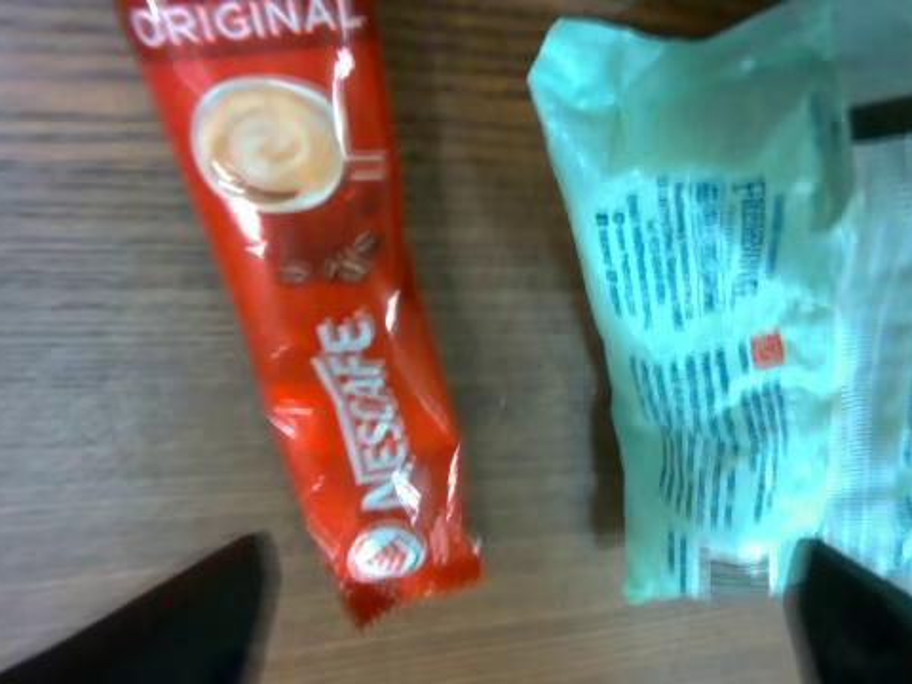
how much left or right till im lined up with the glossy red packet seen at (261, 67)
Just about 30 millimetres left.
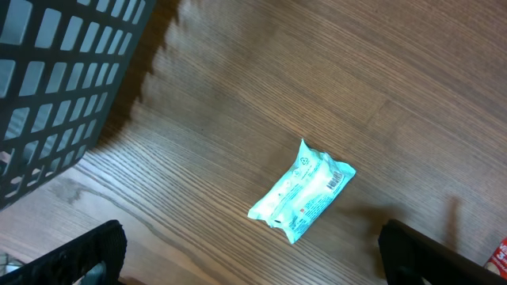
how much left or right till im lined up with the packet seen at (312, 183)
Just about 74 millimetres right.
